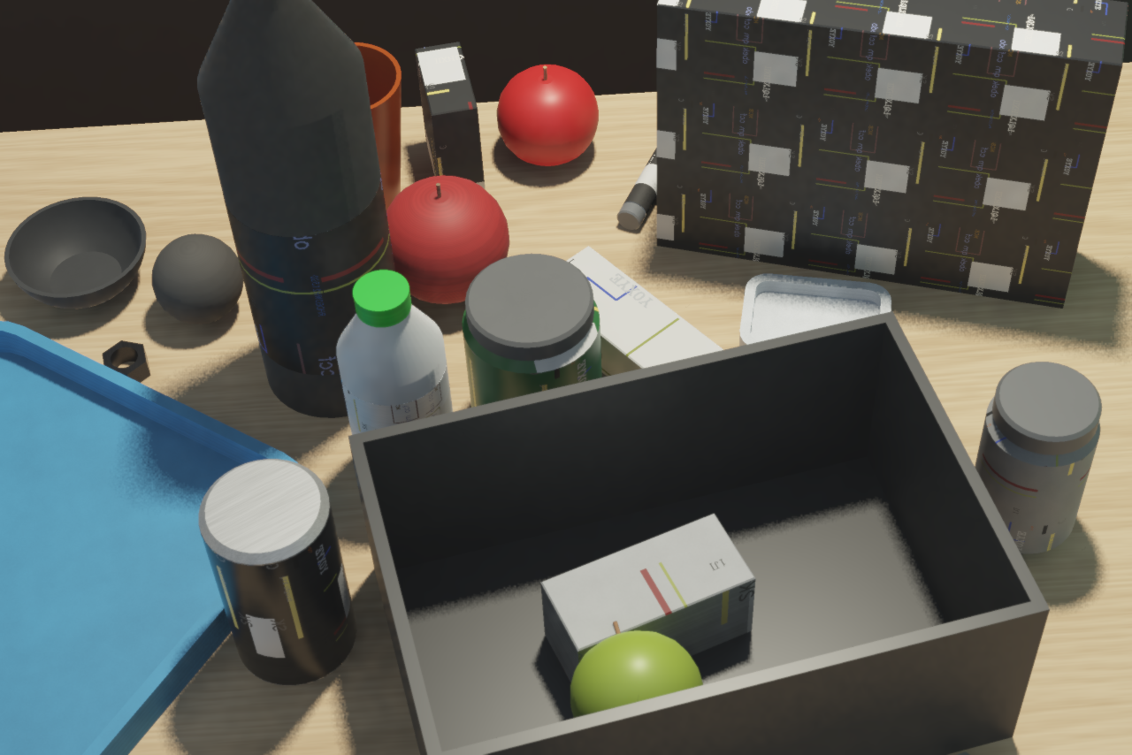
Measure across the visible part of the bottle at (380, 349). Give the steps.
Real size ≈ 5.9 cm
Edges: (336, 358), (442, 337)
Size in pixels = √((442 - 336)² + (358 - 337)²) = 108 px
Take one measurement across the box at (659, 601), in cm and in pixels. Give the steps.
Real size ≈ 11.4 cm
Edges: (550, 645), (747, 566)
Size in pixels = √((747 - 550)² + (645 - 566)²) = 212 px
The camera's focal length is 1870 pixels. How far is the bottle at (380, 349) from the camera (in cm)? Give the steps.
Distance from the camera = focal length · real size / size in pixels = 1870 · 5.9 / 108 = 102.2 cm
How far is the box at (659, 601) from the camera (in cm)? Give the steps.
Distance from the camera = focal length · real size / size in pixels = 1870 · 11.4 / 212 = 100.6 cm
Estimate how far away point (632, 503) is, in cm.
106.5
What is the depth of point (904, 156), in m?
1.10
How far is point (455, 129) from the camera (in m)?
1.20
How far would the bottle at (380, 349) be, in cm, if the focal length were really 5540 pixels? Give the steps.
Distance from the camera = focal length · real size / size in pixels = 5540 · 5.9 / 108 = 302.6 cm
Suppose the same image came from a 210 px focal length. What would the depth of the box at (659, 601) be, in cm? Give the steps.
Distance from the camera = focal length · real size / size in pixels = 210 · 11.4 / 212 = 11.3 cm
